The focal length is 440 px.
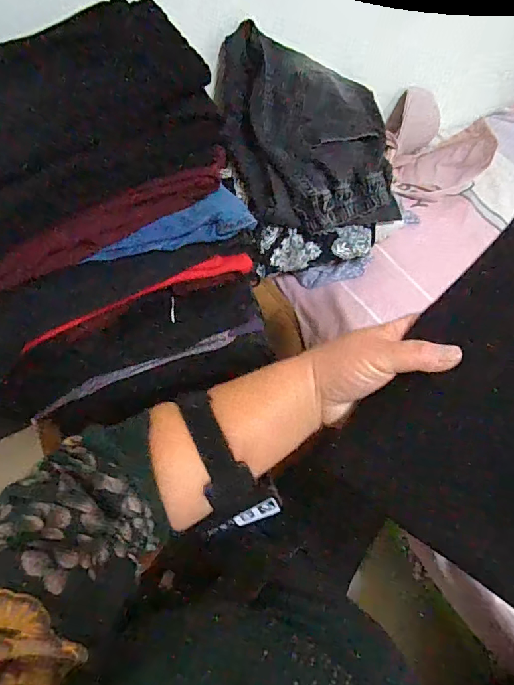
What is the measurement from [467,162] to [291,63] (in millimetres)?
422

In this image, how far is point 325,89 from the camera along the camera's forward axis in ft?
2.389

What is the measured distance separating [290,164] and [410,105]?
0.381 meters

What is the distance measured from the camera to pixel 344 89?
0.747 metres

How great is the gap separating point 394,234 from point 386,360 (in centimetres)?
59.7

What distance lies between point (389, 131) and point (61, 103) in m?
0.659

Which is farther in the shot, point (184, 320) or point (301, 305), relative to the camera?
point (301, 305)

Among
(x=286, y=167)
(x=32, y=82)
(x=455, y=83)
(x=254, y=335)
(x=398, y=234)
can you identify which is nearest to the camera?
(x=32, y=82)

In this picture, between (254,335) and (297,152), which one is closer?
(254,335)

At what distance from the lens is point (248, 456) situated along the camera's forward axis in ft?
0.986

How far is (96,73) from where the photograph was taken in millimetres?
463

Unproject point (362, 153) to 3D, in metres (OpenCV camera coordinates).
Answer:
(0.165, -0.294, 0.688)

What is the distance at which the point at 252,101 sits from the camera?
2.176 ft

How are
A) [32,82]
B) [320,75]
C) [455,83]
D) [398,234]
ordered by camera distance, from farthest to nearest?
1. [455,83]
2. [398,234]
3. [320,75]
4. [32,82]

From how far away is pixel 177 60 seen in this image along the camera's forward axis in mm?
469

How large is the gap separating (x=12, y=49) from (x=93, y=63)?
0.285 feet

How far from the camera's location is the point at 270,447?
0.311 m

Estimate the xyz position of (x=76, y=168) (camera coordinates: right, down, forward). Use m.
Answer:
(-0.187, -0.180, 0.457)

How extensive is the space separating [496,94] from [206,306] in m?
0.914

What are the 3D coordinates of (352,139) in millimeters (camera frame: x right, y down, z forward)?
(152, -321, 700)

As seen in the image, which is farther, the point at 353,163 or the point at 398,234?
the point at 398,234

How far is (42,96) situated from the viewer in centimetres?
45.7

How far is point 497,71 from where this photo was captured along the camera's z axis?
3.236 ft
